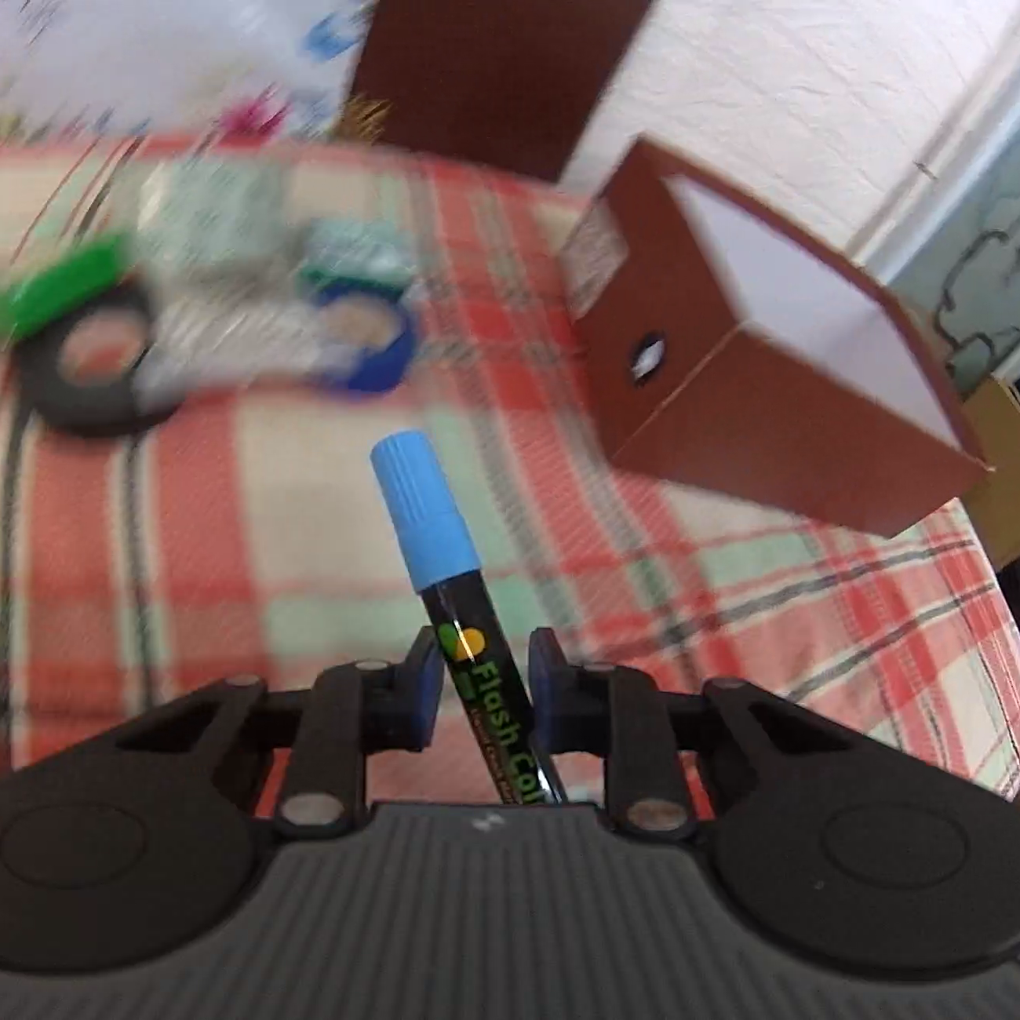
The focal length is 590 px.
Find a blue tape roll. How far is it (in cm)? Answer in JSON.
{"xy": [366, 337], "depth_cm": 23.2}
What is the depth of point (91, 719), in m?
0.13
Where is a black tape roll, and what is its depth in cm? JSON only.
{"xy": [99, 361], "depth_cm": 17.5}
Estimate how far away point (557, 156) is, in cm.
42.2
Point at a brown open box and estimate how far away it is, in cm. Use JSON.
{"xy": [774, 345], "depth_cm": 19.5}
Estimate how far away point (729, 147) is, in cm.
46.8
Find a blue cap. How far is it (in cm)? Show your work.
Pixel: (424, 518)
Opposite edges: (391, 520), (453, 496)
Apparent span = √((453 - 391)² + (520 - 496)²) = 66 px
Real span ≈ 1.5 cm
Depth = focal length × real span / apparent span = 590 × 1.5 / 66 = 13.4 cm
